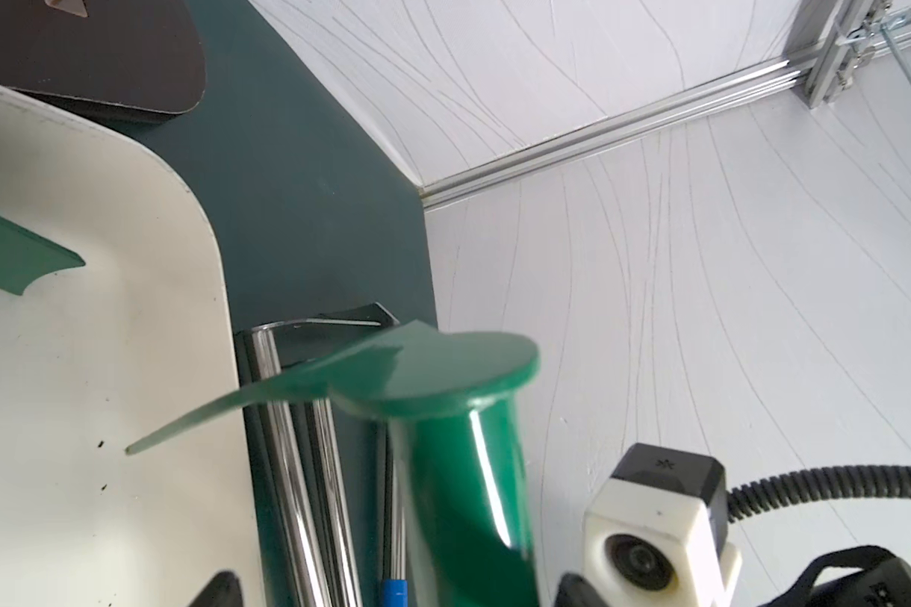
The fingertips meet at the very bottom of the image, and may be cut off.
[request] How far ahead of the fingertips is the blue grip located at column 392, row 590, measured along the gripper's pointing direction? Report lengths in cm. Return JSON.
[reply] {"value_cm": 24.4}
